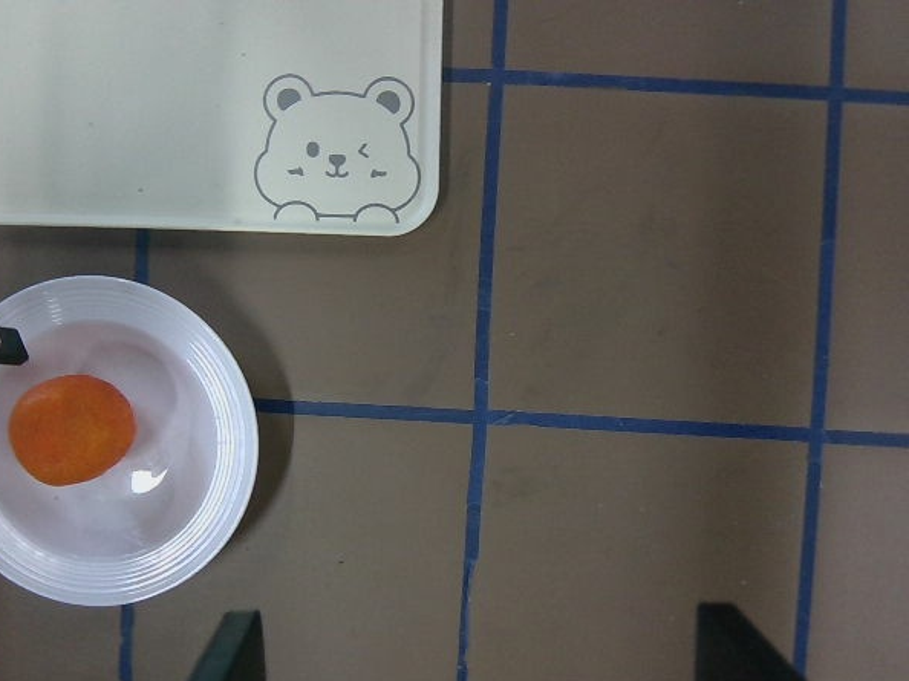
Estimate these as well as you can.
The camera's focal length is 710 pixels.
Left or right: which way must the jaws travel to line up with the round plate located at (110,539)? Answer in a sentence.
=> The lateral correction needed for the round plate located at (110,539) is to the left.
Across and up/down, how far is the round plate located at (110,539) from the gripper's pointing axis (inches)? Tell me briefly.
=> The gripper should go 9.2 inches left and 3.7 inches down.
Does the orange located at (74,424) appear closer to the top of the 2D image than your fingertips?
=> Yes.
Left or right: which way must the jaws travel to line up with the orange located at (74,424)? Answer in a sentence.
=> The lateral correction needed for the orange located at (74,424) is to the left.
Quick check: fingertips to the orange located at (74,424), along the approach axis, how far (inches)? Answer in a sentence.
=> Only counting the approach direction, the orange located at (74,424) is forward of the fingertip plane by 11.2 inches.
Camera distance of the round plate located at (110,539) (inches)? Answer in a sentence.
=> The distance from the camera to the round plate located at (110,539) is 19.7 inches.
